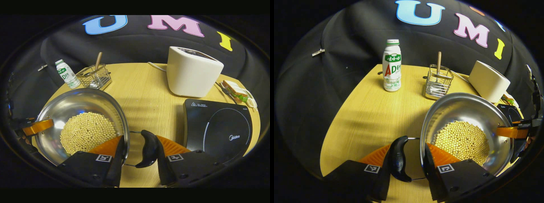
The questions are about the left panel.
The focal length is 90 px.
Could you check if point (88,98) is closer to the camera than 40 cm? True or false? True
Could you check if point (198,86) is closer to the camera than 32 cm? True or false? True
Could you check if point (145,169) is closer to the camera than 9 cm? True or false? False
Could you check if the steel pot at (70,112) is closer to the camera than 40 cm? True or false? True
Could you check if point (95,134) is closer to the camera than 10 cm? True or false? False
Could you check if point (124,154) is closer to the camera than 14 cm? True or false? True
